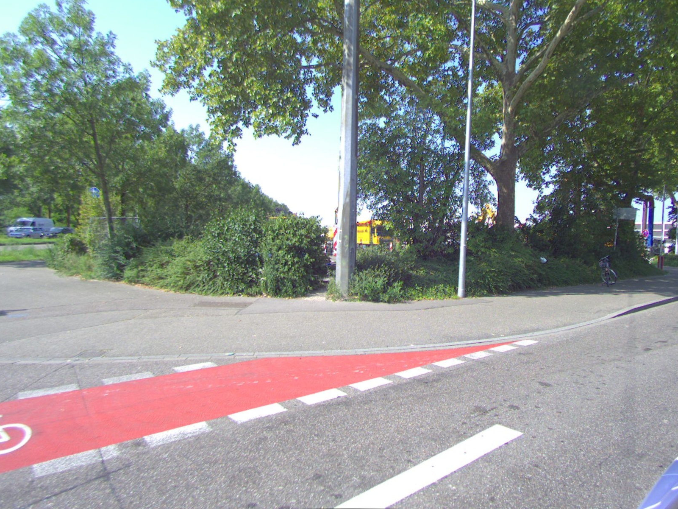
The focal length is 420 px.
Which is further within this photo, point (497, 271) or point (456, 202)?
point (456, 202)

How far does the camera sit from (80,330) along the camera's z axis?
280 inches

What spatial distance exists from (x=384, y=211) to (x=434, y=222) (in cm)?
159

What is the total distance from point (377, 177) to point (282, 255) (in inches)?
163

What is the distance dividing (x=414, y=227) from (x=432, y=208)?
0.79 meters

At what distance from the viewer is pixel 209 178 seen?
34.6m

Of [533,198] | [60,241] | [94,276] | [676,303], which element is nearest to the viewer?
[676,303]

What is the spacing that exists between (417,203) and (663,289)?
939 centimetres

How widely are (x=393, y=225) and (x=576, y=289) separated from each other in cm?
620

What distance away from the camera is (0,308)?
28.6 feet

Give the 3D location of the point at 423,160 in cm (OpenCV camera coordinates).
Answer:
(251, -265, 1228)

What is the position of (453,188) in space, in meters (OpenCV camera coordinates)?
(3.46, -1.90, 12.56)

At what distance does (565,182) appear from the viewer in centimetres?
2158

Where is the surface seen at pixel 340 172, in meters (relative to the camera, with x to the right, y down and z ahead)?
(0.04, -1.95, 10.38)

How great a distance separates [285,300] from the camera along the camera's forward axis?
32.3 ft

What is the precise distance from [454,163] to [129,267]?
414 inches

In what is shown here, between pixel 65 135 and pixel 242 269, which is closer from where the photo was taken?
pixel 242 269

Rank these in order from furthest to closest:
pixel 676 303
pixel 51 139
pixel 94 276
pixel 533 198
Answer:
pixel 533 198, pixel 94 276, pixel 51 139, pixel 676 303

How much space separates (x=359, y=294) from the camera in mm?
10220

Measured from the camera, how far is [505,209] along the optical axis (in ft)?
48.5

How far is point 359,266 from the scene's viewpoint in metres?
10.8

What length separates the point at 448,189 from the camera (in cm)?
1258

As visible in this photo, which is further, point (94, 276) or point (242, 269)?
point (94, 276)
